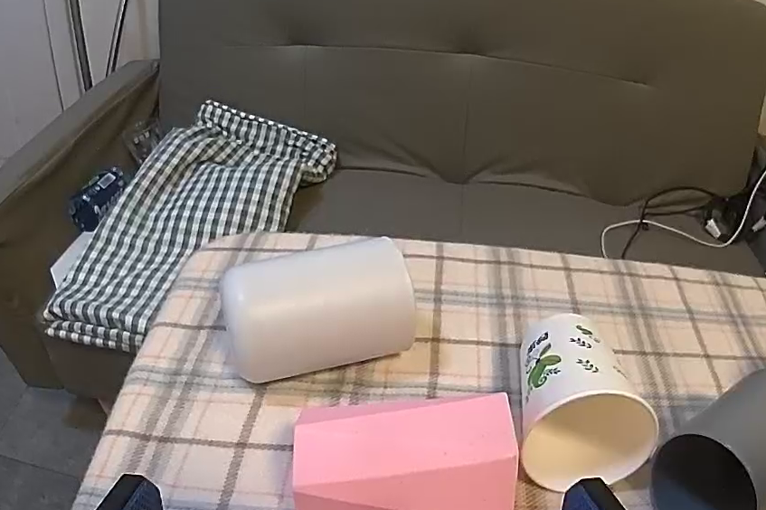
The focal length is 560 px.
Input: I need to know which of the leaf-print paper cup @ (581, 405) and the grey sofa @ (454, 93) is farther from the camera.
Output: the grey sofa
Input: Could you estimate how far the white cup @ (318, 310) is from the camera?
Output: 29.8 centimetres
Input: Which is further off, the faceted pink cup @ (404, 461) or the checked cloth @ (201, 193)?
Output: the checked cloth
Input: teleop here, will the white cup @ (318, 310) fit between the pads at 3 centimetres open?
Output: no
